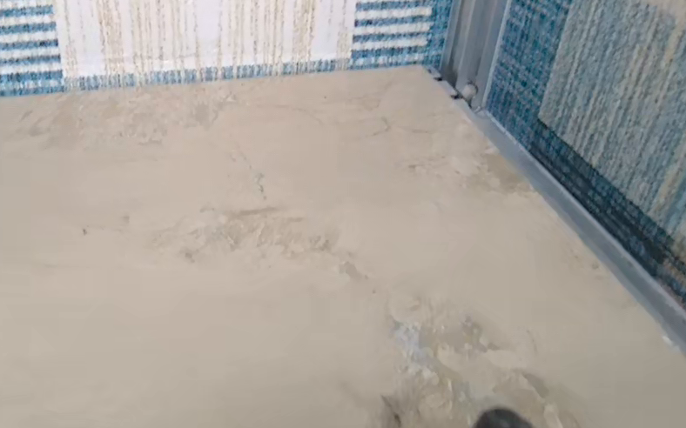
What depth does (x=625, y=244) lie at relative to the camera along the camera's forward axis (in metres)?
0.450

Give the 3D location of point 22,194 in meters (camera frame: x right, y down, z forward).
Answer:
(-0.199, -0.009, 0.334)

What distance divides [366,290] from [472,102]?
0.291 meters

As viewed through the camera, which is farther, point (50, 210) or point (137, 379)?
point (50, 210)

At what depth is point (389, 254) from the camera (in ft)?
1.140

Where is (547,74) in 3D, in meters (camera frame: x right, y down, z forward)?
(0.147, -0.103, 0.490)

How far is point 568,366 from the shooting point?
1.021 ft

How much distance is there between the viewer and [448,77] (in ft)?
1.839

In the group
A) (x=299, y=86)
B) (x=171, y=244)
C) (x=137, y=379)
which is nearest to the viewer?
(x=137, y=379)

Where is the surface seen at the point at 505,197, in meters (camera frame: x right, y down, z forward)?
(0.092, -0.013, 0.398)

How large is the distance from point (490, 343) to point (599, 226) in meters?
0.191

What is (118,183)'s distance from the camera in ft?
1.171

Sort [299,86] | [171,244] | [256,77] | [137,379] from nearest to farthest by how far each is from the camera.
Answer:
1. [137,379]
2. [171,244]
3. [299,86]
4. [256,77]

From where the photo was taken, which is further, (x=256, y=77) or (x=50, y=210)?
(x=256, y=77)

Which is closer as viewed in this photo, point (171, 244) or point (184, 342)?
point (184, 342)

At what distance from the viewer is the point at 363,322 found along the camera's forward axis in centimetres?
30.9

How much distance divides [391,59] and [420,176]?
18.2 centimetres

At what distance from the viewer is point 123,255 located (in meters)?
0.314

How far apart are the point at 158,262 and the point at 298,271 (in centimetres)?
7.5

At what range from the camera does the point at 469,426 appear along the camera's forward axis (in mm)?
279

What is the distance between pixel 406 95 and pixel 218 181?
0.590 ft

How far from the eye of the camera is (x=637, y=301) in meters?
0.349

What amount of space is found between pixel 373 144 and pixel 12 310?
0.255 meters
